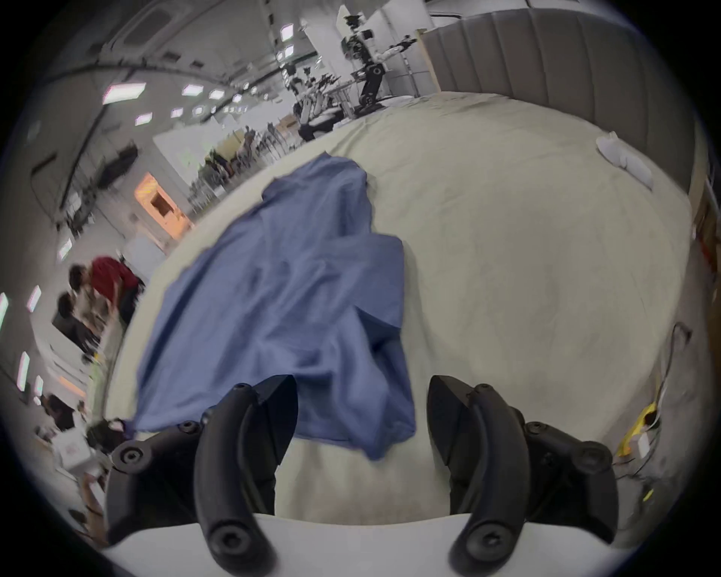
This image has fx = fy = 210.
(1) In this picture, how far from the camera is the surface at (381, 107)?
Solution: 1.726 m.
(2) How far is the surface at (341, 125) from me, looking through this camera?
Solution: 2.546 m.
(3) Range to the surface at (402, 160)?
Solution: 0.301 m.
